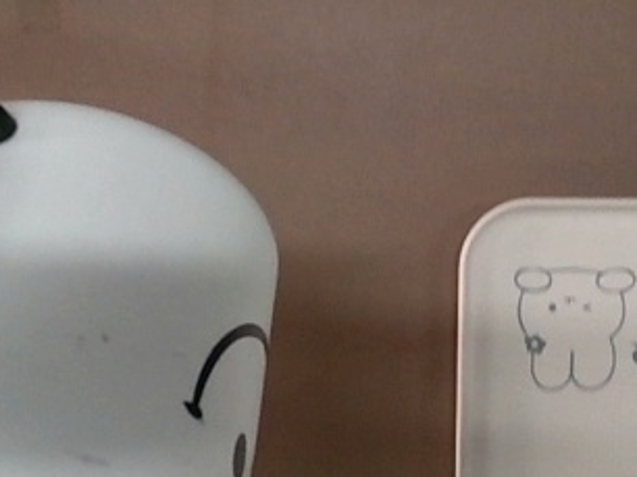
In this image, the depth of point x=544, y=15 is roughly 0.403 metres.
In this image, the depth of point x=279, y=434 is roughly 0.423 metres.
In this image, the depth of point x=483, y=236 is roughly 0.409 metres.
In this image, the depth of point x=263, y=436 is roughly 0.423 metres.
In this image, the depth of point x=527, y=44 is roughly 0.405 metres.
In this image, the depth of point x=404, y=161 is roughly 0.411 metres.
